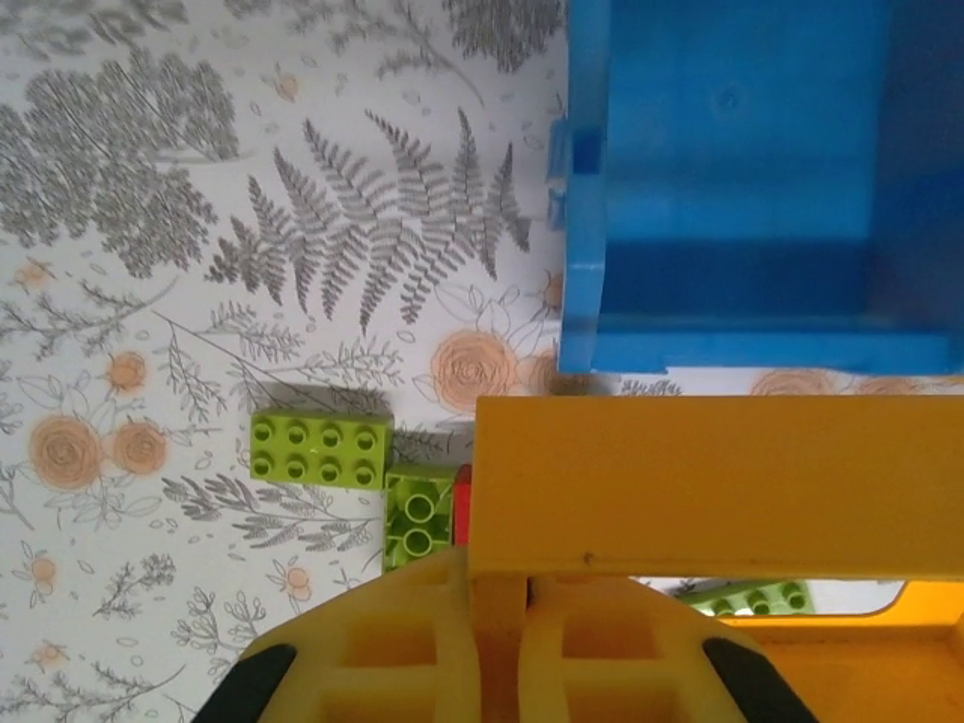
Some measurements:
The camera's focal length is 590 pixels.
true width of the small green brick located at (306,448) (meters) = 0.031
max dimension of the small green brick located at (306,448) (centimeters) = 6.4
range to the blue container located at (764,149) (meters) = 0.257
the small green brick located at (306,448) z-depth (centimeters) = 26.9
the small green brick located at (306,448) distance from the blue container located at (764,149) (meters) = 0.245
